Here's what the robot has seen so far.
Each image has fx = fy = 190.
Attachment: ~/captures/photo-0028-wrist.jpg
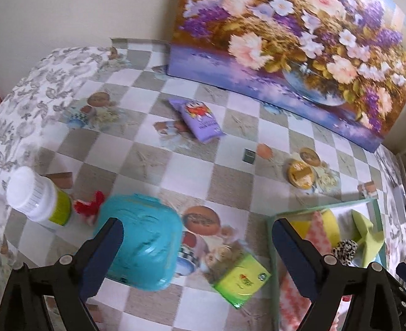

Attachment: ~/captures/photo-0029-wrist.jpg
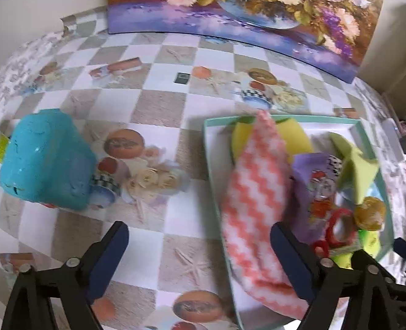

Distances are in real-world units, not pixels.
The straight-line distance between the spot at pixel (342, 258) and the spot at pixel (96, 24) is 63.0 centimetres.
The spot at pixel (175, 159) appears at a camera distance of 20.8 centimetres.
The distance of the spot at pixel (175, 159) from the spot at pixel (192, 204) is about 5.4 centimetres.
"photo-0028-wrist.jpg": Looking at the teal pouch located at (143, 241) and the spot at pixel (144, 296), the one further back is the spot at pixel (144, 296).
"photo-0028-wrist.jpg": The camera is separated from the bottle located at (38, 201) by 14.2 centimetres.
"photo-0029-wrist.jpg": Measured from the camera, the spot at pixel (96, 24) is 30.9 centimetres away.
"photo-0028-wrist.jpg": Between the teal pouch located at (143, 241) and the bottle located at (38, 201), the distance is 12.6 centimetres.
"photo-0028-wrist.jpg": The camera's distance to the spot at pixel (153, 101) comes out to 33.4 centimetres.
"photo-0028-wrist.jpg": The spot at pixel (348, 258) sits 18.7 centimetres from the camera.
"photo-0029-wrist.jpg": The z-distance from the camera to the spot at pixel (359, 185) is 17.4 centimetres.
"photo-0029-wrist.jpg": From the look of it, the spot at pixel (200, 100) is 24.4 centimetres from the camera.
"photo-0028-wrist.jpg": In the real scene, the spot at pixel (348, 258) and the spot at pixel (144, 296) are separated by 28.4 centimetres, point to point.
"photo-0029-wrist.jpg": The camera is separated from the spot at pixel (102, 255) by 7.3 centimetres.
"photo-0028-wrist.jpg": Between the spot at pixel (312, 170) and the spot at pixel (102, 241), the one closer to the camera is the spot at pixel (102, 241).
